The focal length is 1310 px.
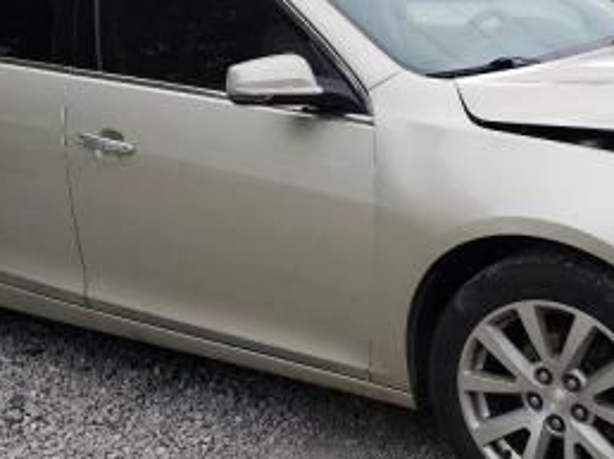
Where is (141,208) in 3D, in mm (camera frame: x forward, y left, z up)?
(4051, 502, 64)

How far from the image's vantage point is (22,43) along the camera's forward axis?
14.5ft

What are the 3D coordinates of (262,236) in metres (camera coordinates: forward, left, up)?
(3.76, 0.12, -0.02)

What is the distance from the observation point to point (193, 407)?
437 cm

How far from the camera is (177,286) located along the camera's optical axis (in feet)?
13.3

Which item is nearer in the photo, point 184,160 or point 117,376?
point 184,160

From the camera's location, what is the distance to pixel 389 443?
4019mm

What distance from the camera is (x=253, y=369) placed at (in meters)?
4.23

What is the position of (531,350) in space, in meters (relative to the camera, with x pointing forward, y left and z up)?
(3.30, -0.57, -0.31)

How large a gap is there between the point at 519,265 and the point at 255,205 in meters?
0.86

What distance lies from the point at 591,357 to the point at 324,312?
0.82 meters

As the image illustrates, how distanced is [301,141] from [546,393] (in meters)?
0.98

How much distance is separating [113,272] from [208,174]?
575mm

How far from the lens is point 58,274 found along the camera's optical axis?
4.41 metres

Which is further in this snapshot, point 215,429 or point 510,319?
point 215,429

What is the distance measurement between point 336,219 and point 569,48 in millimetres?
966

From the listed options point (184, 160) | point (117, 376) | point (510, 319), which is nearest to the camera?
point (510, 319)

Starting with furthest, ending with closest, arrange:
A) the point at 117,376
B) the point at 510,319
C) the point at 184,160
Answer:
the point at 117,376
the point at 184,160
the point at 510,319

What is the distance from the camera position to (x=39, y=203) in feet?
14.3

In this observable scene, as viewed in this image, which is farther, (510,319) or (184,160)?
(184,160)

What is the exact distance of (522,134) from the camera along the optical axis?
329 cm

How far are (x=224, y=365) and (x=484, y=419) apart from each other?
1.47 meters

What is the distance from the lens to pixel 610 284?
310cm
